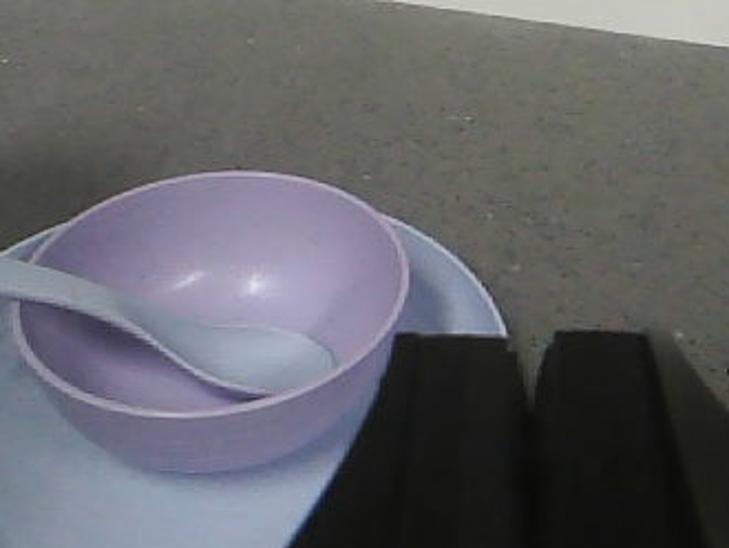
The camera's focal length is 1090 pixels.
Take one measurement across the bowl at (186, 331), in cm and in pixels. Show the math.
Real size ≈ 13.0 cm
Opposite edges: (47, 391), (398, 241)
Apparent size = √((398 − 47)² + (391 − 241)²) = 382 px
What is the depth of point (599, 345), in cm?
10.8
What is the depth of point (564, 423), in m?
0.10
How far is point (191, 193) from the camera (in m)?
0.44
